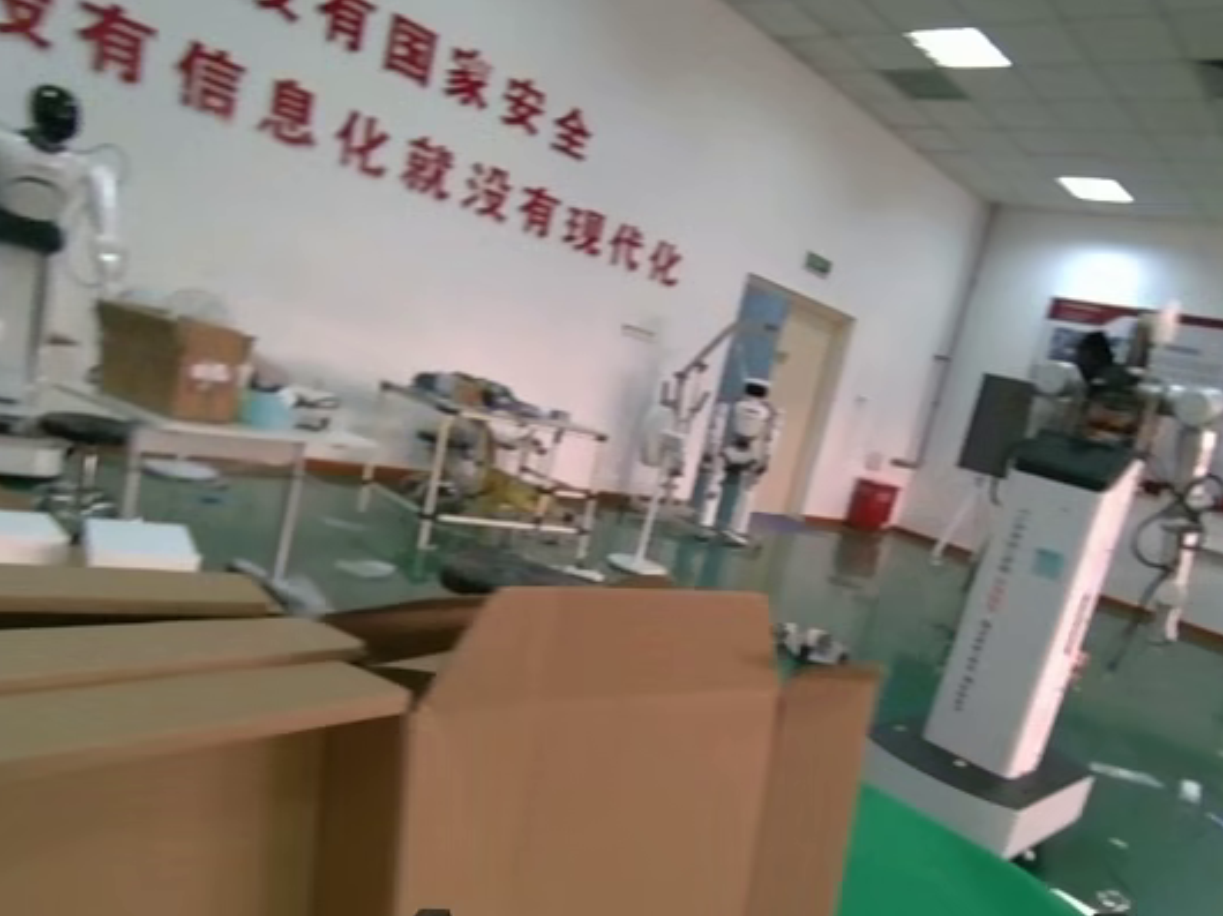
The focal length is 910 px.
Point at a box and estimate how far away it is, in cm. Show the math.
Pixel: (174, 365)
Edge pixels: (101, 348), (240, 383)
Apparent size = sqrt((240 - 101)^2 + (383 - 348)^2) = 143 px
Physical size ≈ 42.4 cm
Distance = focal length * physical size / apparent size = 910 * 42.4 / 143 = 269.8 cm
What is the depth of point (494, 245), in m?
5.537
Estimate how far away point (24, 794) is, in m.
0.269
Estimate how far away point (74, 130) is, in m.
3.334
